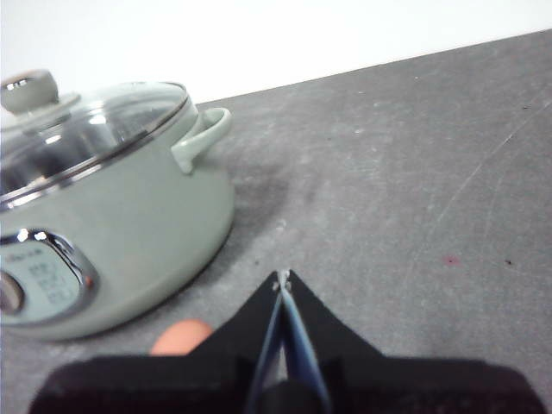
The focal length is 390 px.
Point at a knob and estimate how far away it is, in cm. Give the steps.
Pixel: (29, 90)
Endpoints: (22, 74), (34, 109)
Size in pixels = √((34 - 22)² + (109 - 74)²) = 37 px
Actual size ≈ 2.8 cm
Depth = focal length × actual size / size in pixels = 390 × 2.8 / 37 = 29.5 cm
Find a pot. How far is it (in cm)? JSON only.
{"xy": [117, 206], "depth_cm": 27.3}
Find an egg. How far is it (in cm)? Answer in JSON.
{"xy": [186, 334], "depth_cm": 25.5}
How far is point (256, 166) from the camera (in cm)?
52.4
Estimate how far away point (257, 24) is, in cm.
74.9
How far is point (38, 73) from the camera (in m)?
0.315
